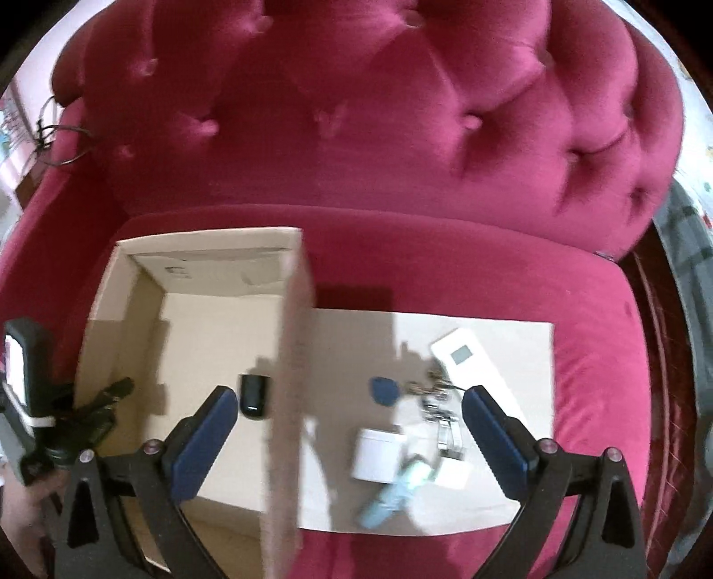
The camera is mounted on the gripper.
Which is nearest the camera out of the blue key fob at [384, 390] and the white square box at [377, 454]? The white square box
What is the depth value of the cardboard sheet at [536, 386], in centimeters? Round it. 27 centimeters
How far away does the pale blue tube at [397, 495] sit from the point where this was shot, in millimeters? 213 millimeters
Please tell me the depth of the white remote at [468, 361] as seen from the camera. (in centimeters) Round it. 27 centimeters
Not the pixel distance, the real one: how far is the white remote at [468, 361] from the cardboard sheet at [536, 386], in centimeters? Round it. 11 centimeters
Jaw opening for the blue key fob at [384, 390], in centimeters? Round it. 3 centimeters
